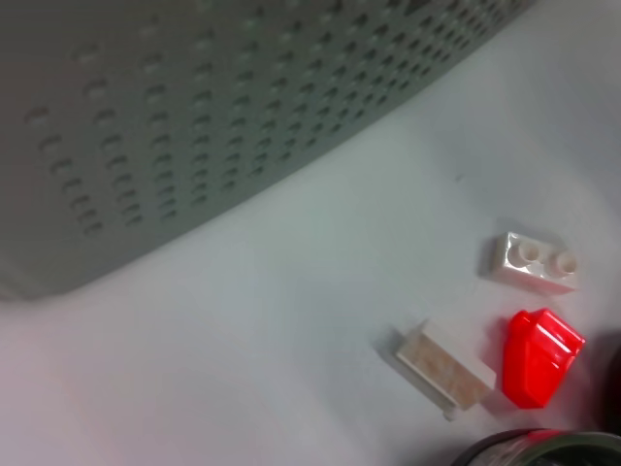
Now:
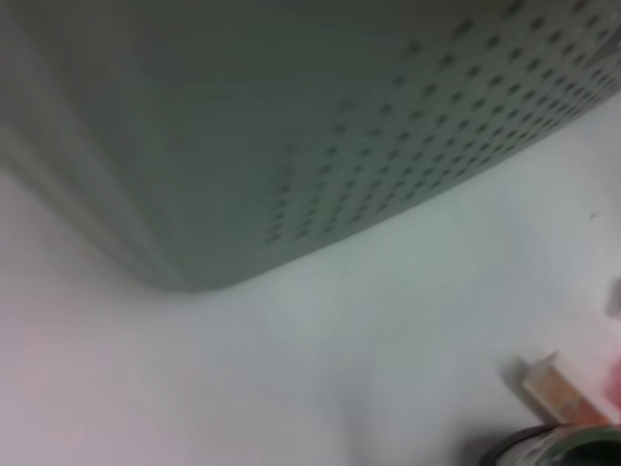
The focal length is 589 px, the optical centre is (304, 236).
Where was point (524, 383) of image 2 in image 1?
[398, 355]
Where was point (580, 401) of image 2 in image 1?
[455, 367]
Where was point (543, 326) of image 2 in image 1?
[417, 295]
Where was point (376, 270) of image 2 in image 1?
[242, 254]
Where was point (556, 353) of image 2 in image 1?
[427, 321]
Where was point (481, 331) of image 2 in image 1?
[355, 306]
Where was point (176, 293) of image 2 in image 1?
[14, 301]
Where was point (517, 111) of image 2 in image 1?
[346, 69]
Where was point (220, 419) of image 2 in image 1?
[75, 434]
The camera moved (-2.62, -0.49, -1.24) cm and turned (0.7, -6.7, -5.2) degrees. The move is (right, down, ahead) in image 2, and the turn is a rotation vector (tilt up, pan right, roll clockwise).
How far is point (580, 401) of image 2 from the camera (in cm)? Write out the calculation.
In image 1: (455, 367)
Lens distortion: small
With the camera's turn undone = (455, 367) rotated by (-0.7, 6.7, 5.2) degrees = (518, 396)
Parallax in x = 518 - 580 = -62 px
Pixels from centre = 518 - 304 = 214 px
Depth = (focal length * move right - pixels from centre * move ahead) / parallax = (589 * (-2.62) - 214 * (-1.24)) / (-62) = (-1543.18 - (-265.36)) / (-62) = -1277.82 / (-62) = 20.6 cm
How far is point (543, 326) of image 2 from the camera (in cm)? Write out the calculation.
In image 1: (417, 295)
Lens distortion: small
With the camera's turn undone = (417, 295) rotated by (-0.7, 6.7, 5.2) degrees = (484, 318)
Parallax in x = 484 - 543 = -59 px
Pixels from centre = 484 - 304 = 180 px
Depth = (focal length * move right - pixels from centre * move ahead) / parallax = (589 * (-2.62) - 180 * (-1.24)) / (-59) = (-1543.18 - (-223.2)) / (-59) = -1319.98 / (-59) = 22.4 cm
